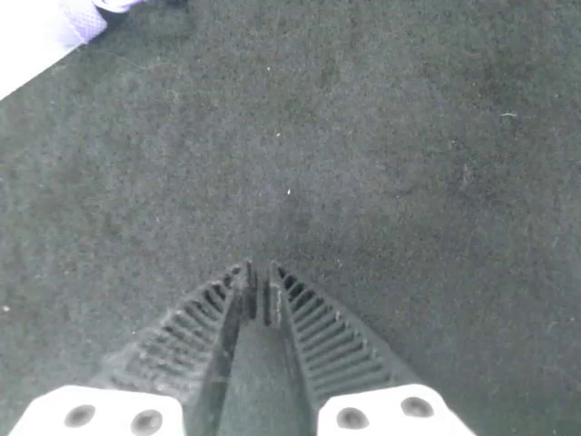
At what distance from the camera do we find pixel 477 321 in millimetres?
129

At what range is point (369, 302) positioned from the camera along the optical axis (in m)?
0.128

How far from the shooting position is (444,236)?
13.0 cm

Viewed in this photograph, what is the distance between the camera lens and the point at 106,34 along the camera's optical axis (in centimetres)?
14.1

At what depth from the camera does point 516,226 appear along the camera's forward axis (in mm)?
130

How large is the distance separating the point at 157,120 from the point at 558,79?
0.143m

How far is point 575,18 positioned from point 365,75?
85 mm

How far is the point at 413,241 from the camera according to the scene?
0.423 feet

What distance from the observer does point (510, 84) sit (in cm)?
14.9

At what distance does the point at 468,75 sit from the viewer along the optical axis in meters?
0.149

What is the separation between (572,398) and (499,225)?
0.057 meters

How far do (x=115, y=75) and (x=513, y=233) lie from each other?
0.141 meters

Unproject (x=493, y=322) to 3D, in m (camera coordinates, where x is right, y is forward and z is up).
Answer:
(0.065, 0.129, -0.034)

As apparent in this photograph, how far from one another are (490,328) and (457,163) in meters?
0.052

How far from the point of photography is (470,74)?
0.149 metres

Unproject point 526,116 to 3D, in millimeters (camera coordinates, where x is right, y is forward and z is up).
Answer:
(86, 148, 35)

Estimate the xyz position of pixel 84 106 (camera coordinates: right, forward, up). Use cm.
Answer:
(-6.8, 14.0, 3.6)
